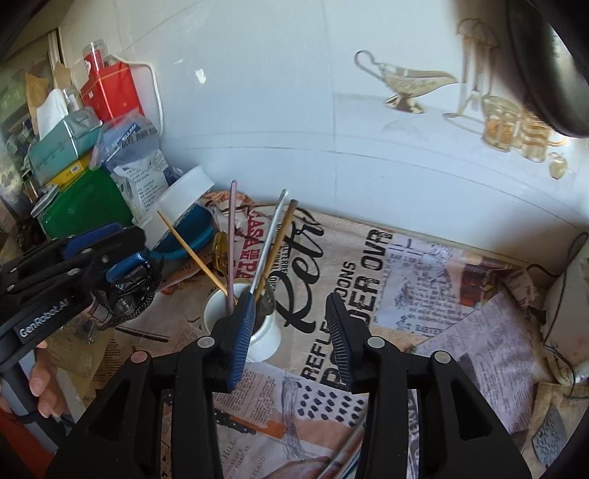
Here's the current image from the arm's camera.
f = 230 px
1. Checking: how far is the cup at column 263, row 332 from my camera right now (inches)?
approx. 9.4 inches
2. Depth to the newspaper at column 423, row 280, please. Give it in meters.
approx. 0.346 meters
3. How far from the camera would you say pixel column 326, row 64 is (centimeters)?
approx. 22.6 centimeters
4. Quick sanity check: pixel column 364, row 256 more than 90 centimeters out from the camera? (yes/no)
no
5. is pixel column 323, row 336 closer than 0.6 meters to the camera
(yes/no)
yes
